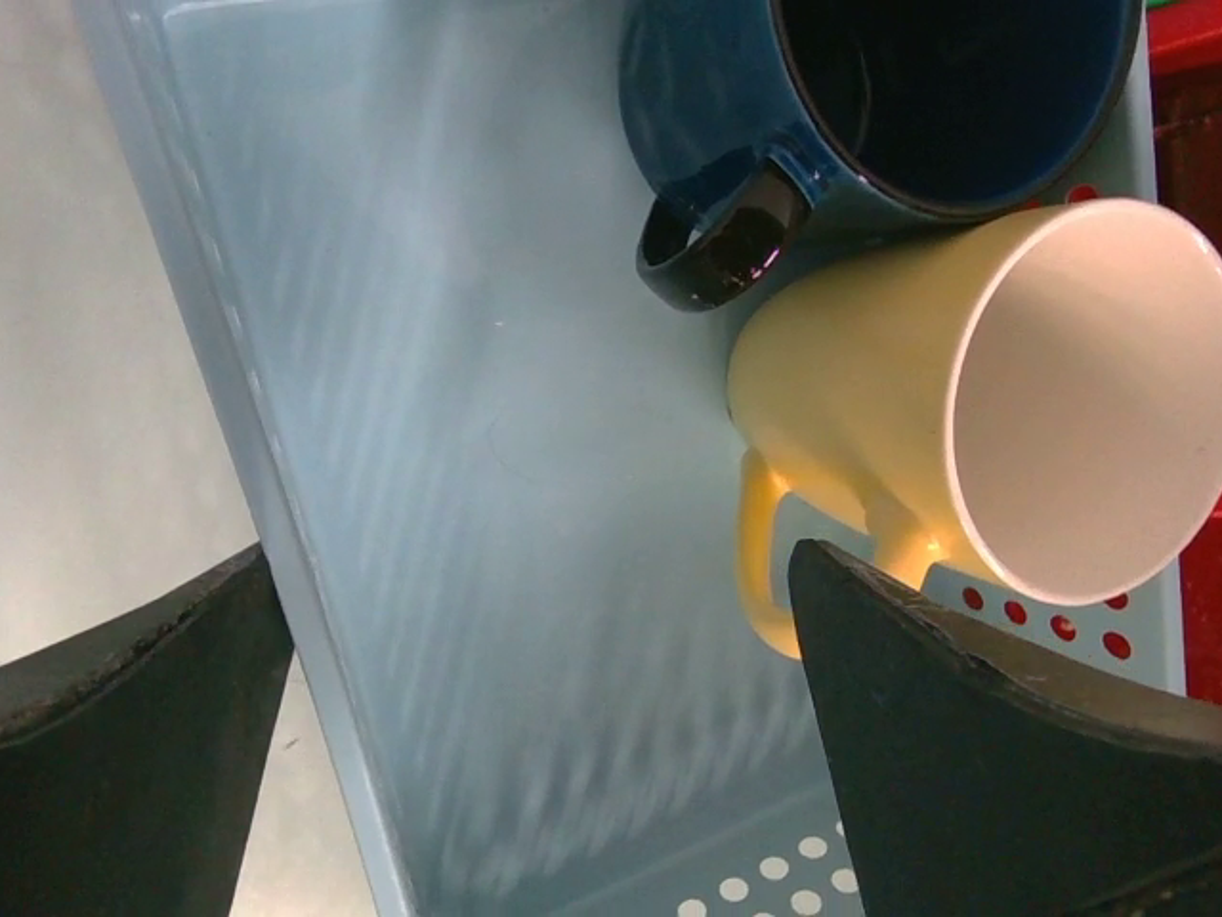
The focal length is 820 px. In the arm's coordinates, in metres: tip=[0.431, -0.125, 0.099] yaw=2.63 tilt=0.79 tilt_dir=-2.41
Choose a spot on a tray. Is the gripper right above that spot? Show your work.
Tray: pixel (466, 392)
Going straight down, the gripper lands at: (458, 489)
Gap right in the image ≈ 0.003 m
Gap up in the image ≈ 0.027 m
Image right, in the arm's axes = (cos(yaw), sin(yaw)) = (cos(2.63), sin(2.63)) = (-0.872, 0.490)
Image up, in the arm's axes = (-sin(yaw), cos(yaw)) = (-0.490, -0.872)
Move = gap right · image right + gap up · image up = 0.003 · (-0.872, 0.490) + 0.027 · (-0.490, -0.872) = (-0.016, -0.022) m
Goal = tip + move = (0.431, -0.125) + (-0.016, -0.022) = (0.415, -0.147) m
Distance to move = √((-0.016)² + (-0.022)²) = 0.027 m
Lined up (within 0.02 m)? 0.027 ≥ 0.02, so no
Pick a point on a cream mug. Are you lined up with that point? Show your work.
Cream mug: pixel (990, 381)
Going straight down, the gripper lands at: (458, 489)
Gap right in the image ≈ 0.125 m
Gap up in the image ≈ 0.030 m
Image right, in the arm's axes = (cos(yaw), sin(yaw)) = (cos(2.63), sin(2.63)) = (-0.872, 0.490)
Image up, in the arm's axes = (-sin(yaw), cos(yaw)) = (-0.490, -0.872)
Move = gap right · image right + gap up · image up = 0.125 · (-0.872, 0.490) + 0.030 · (-0.490, -0.872) = (-0.124, 0.035) m
Goal = tip + move = (0.431, -0.125) + (-0.124, 0.035) = (0.307, -0.090) m
Distance to move = √((-0.124)² + 0.035²) = 0.129 m
Lined up (within 0.02 m)? 0.129 ≥ 0.02, so no
